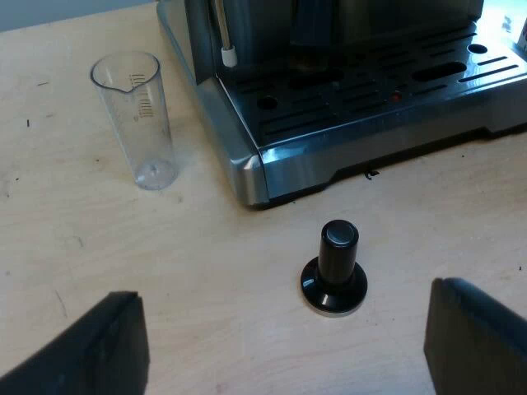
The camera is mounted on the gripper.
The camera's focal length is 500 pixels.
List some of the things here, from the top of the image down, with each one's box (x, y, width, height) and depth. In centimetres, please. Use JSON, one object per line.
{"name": "silver espresso machine", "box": [158, 0, 369, 207], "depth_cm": 44.3}
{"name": "clear plastic measuring cup", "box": [91, 52, 85, 138], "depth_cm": 40.5}
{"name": "black coffee tamper", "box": [301, 220, 66, 97], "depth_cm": 35.3}

